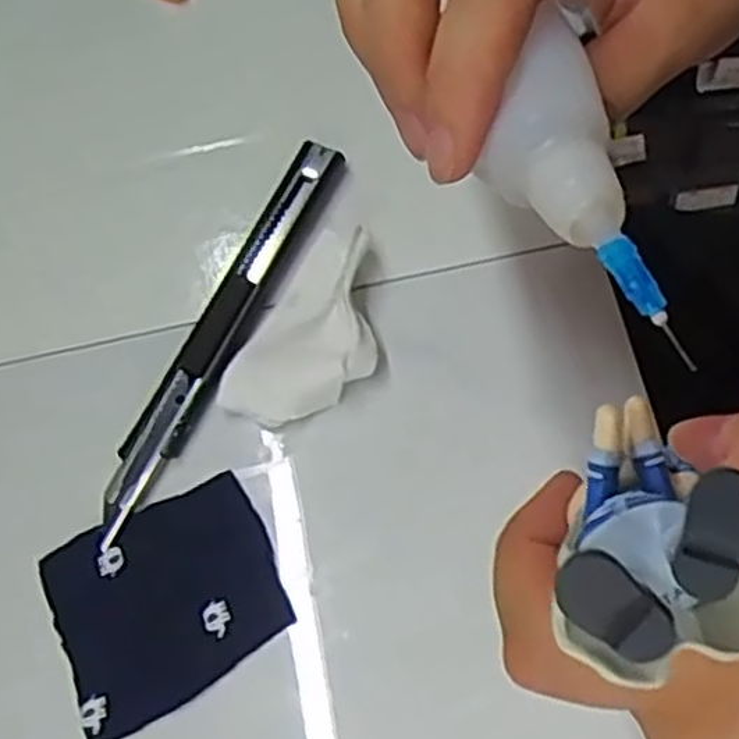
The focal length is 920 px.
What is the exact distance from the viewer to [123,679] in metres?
0.27

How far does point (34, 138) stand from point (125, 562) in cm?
15.8

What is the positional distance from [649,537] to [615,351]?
0.16 meters

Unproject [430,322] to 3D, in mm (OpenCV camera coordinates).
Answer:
(20, -16, 301)

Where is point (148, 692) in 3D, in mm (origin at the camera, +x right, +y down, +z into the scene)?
(-60, 89, 268)

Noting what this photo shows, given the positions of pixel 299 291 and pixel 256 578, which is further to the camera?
pixel 299 291

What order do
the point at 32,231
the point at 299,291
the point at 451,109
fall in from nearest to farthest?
the point at 451,109, the point at 299,291, the point at 32,231

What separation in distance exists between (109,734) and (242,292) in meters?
0.13

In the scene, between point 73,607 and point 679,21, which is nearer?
point 679,21

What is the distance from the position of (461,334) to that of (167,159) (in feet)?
0.42

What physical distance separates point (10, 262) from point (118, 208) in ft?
0.14

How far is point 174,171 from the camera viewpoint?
0.34 m

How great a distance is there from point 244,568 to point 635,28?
0.18m

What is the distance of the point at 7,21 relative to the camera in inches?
14.31

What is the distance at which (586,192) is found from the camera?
163 millimetres

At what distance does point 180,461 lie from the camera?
29.1 cm

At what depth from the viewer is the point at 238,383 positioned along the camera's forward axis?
0.29 m

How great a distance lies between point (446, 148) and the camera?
178 mm

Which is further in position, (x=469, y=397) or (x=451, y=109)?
(x=469, y=397)

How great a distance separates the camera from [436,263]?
1.011 ft

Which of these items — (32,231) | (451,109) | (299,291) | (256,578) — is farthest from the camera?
(32,231)

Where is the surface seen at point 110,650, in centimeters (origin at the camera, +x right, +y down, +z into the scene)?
(-7.1, 7.9, 27.3)

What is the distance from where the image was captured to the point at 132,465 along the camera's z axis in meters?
0.29
